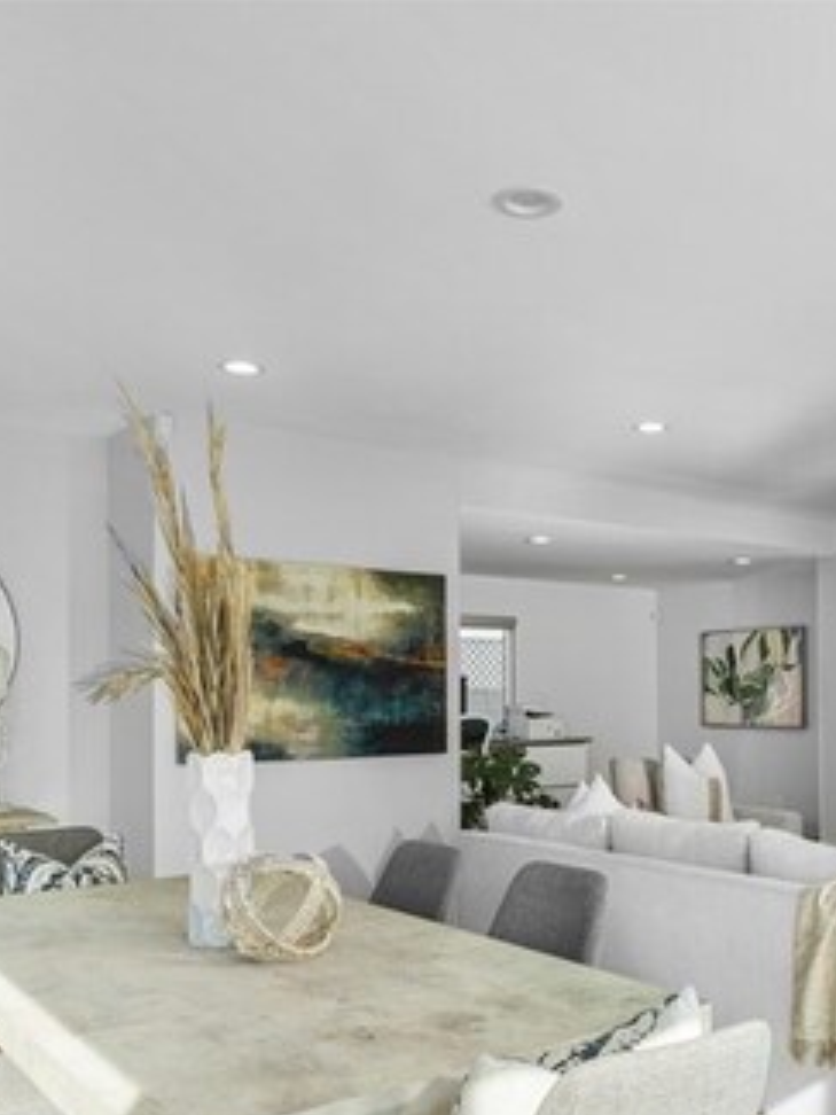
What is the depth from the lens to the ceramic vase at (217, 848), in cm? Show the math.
Edge pixels: (221, 752), (221, 948)
True size parallel to the image plane ≈ 39.0 cm
Apparent size = 948 - 752 = 196 px
Focal length ≈ 1140 px
Distance from the camera = focal length × true size / apparent size = 1140 × 39.0 / 196 = 226.8 cm
